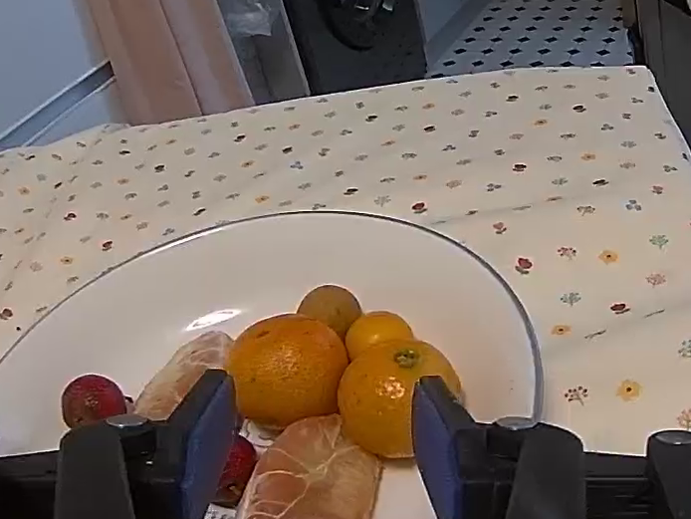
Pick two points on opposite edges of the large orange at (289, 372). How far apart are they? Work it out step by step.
Actual size ≈ 3.6 cm
Opposite edges: (275, 317), (302, 417)
Size in pixels = √((302 - 275)² + (417 - 317)²) = 104 px
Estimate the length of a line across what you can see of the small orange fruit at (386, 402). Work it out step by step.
Actual size ≈ 3.8 cm
Opposite edges: (354, 439), (434, 349)
Size in pixels = √((434 - 354)² + (439 - 349)²) = 120 px
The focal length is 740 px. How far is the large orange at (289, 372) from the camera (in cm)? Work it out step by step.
Distance from the camera = focal length × actual size / size in pixels = 740 × 3.6 / 104 = 25.6 cm
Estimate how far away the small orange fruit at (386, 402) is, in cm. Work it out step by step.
Distance from the camera = focal length × actual size / size in pixels = 740 × 3.8 / 120 = 23.4 cm
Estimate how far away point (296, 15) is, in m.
1.69
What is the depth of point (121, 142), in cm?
52.6
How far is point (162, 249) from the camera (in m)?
0.32
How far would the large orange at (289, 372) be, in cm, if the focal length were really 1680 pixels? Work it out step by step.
Distance from the camera = focal length × actual size / size in pixels = 1680 × 3.6 / 104 = 58.2 cm
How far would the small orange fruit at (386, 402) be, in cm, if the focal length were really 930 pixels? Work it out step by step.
Distance from the camera = focal length × actual size / size in pixels = 930 × 3.8 / 120 = 29.4 cm
